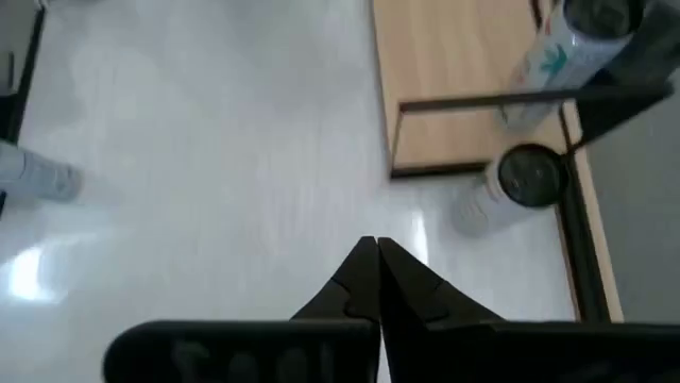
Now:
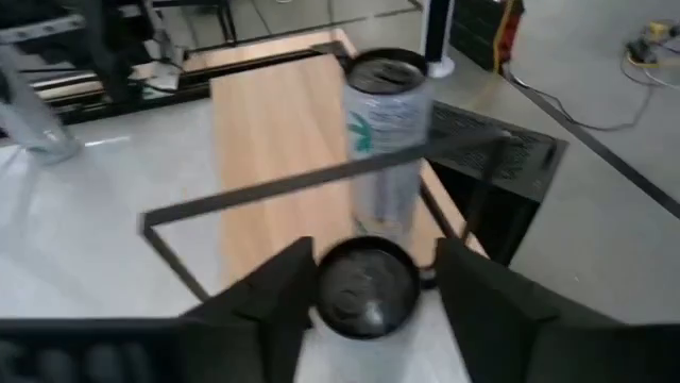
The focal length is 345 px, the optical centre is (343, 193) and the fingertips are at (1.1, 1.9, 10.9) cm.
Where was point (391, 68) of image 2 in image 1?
[605, 8]
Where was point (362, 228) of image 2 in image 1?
[505, 117]
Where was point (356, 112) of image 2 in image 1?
[561, 45]
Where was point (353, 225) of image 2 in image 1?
[499, 114]
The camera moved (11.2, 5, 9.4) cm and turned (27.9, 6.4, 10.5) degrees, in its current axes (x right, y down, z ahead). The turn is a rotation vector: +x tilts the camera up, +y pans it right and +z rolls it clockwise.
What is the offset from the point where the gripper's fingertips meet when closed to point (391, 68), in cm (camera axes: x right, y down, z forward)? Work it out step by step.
In image 1: (605, 8)
Lens distortion: small
Without the rotation = (605, 8) rotated by (-27.9, -6.4, -10.5) degrees = (503, 164)
Shift in x = 503 - 391 = 112 px
Pixels from centre = 503 - 343 = 160 px
Depth = (focal length × move right - pixels from centre × move ahead) / shift = (345 × 11.2 - 160 × 9.4) / 112 = (3864 - 1504) / 112 = 2360 / 112 = 21.1 cm
Right of the camera = (x - centre x) × depth / focal length = (391 - 343) × 21.1 / 345 = 2.9 cm
Down from the camera = (y - centre y) × depth / focal length = (68 - 193) × 21.1 / 345 = -7.6 cm
From the fingertips = (right, down, depth) - fingertips = (2.9, -7.6, 21.1) - (1.1, 1.9, 10.9) = (1.8, -9.5, 10.2) cm
If I closed now, would that point be between the fingertips? no
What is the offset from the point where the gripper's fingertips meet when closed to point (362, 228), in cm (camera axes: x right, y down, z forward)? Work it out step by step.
In image 1: (505, 117)
Lens distortion: small
Without the rotation = (505, 117) rotated by (-27.9, -6.4, -10.5) degrees = (459, 263)
Shift in x = 459 - 362 = 97 px
Pixels from centre = 459 - 343 = 116 px
Depth = (focal length × move right - pixels from centre × move ahead) / shift = (345 × 11.2 - 116 × 9.4) / 97 = (3864 - 1090.4) / 97 = 2773.6 / 97 = 28.6 cm
Right of the camera = (x - centre x) × depth / focal length = (362 - 343) × 28.6 / 345 = 1.6 cm
Down from the camera = (y - centre y) × depth / focal length = (228 - 193) × 28.6 / 345 = 2.9 cm
From the fingertips = (right, down, depth) - fingertips = (1.6, 2.9, 28.6) - (1.1, 1.9, 10.9) = (0.5, 1.0, 17.7) cm
If I closed now, would that point be between the fingertips? no
